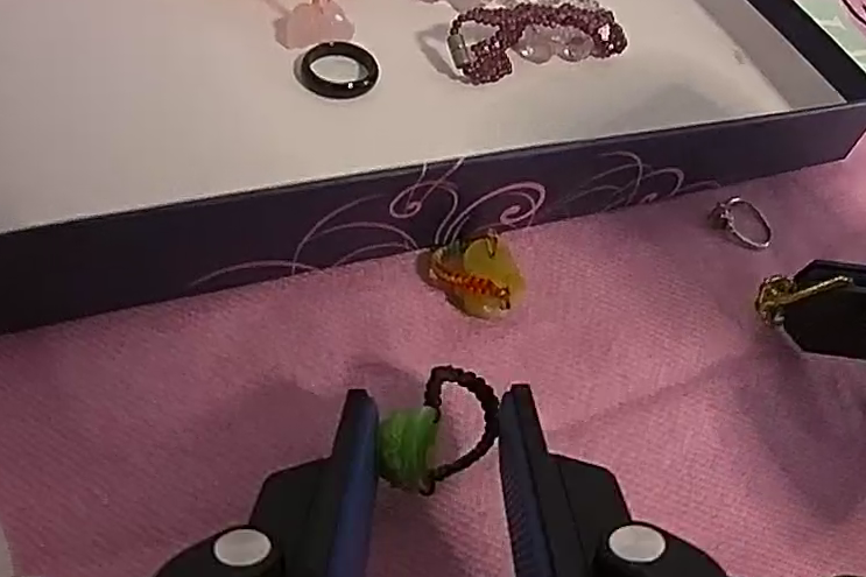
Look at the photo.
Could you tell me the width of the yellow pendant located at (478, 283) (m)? roughly 0.019 metres
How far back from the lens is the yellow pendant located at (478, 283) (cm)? roughly 15.6 centimetres
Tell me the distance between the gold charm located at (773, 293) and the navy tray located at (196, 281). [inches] roughly 5.5 inches
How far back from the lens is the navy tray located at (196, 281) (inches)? roughly 5.7 inches
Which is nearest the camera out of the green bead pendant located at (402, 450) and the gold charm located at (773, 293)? the green bead pendant
